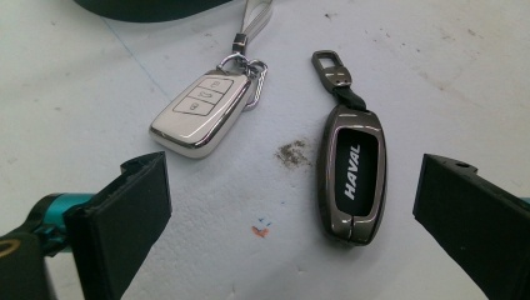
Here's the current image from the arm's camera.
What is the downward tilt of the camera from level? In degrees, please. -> 59 deg.
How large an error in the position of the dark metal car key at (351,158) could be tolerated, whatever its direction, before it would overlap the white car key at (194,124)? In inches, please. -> 1.4 inches.
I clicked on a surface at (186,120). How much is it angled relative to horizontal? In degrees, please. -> 9 deg.
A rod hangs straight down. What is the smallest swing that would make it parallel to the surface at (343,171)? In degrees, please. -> 85 deg.
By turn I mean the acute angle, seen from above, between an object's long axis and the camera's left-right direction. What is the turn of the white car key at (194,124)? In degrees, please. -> 60 deg.
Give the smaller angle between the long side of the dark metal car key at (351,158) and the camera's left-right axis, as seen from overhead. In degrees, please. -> 85 deg.
